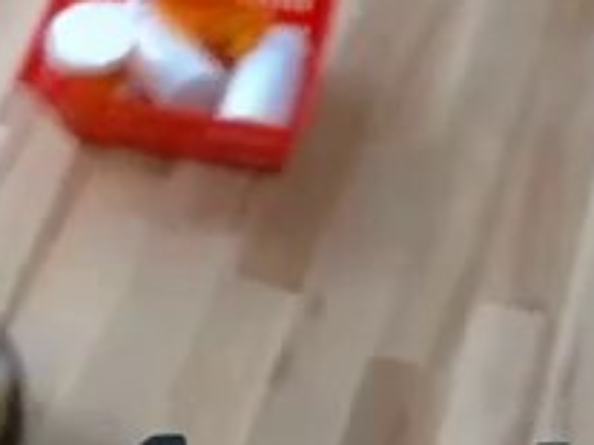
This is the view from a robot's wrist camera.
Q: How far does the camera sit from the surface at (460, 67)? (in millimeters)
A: about 571 mm
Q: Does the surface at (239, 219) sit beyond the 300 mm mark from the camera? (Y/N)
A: Y
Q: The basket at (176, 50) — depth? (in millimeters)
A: about 503 mm
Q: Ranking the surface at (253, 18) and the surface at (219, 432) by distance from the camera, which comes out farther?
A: the surface at (253, 18)
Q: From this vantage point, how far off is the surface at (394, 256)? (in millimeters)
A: about 499 mm
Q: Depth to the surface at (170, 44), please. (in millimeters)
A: about 504 mm
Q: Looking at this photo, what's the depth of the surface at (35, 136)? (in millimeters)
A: about 536 mm
